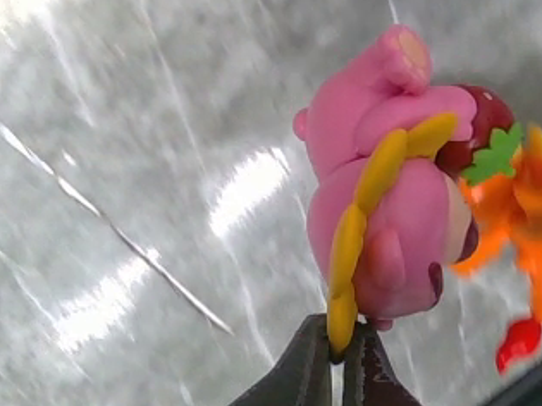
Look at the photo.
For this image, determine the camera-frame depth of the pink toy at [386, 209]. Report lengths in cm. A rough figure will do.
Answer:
12 centimeters
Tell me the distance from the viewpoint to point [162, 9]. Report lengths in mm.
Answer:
224 millimeters
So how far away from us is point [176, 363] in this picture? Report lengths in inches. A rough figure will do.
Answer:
11 inches
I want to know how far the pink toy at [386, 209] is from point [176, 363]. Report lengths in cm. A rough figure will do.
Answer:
17 centimeters
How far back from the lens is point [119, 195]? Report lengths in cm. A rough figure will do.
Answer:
24 centimeters
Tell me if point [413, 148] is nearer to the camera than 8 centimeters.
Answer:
No
